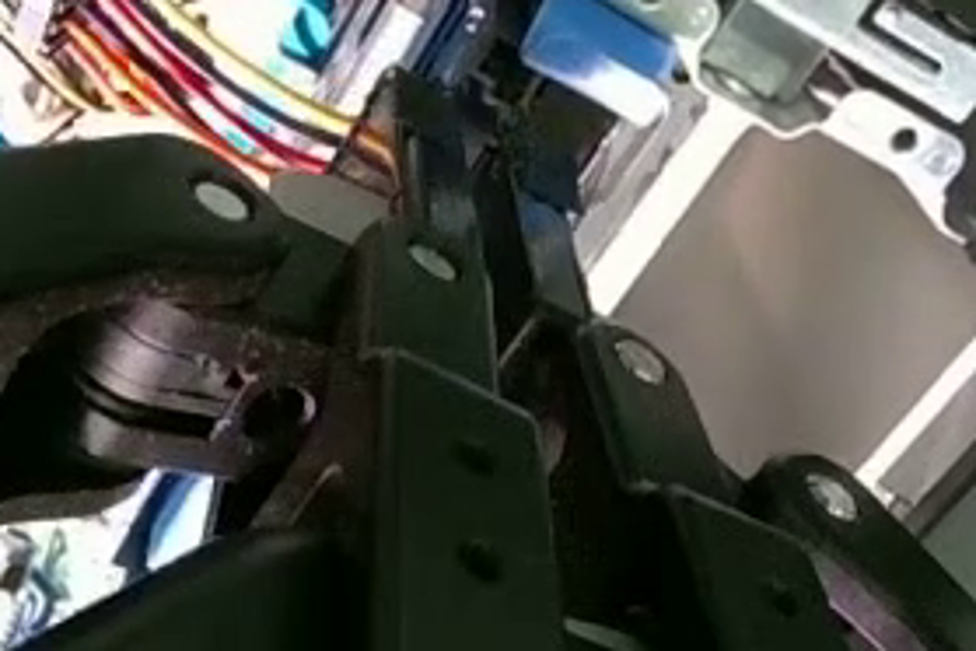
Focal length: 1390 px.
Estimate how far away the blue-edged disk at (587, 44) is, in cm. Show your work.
True size ≈ 1.7 cm
Edges: (533, 15), (668, 88)
Apparent size = √((668 − 533)² + (88 − 15)²) = 153 px
Depth = focal length × true size / apparent size = 1390 × 1.7 / 153 = 15.4 cm
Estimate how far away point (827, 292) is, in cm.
23.4
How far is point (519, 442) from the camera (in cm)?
9.5
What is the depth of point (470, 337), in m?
0.111
